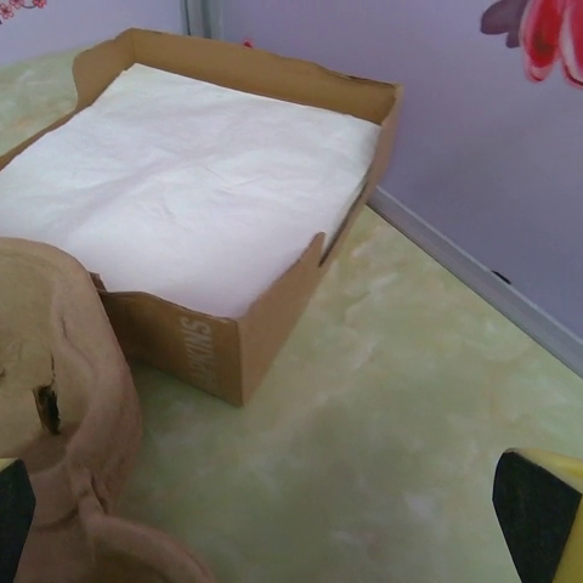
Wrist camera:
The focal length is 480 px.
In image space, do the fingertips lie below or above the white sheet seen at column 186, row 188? below
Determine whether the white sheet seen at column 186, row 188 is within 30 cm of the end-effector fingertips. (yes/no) yes
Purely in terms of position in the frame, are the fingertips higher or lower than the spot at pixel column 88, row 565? higher
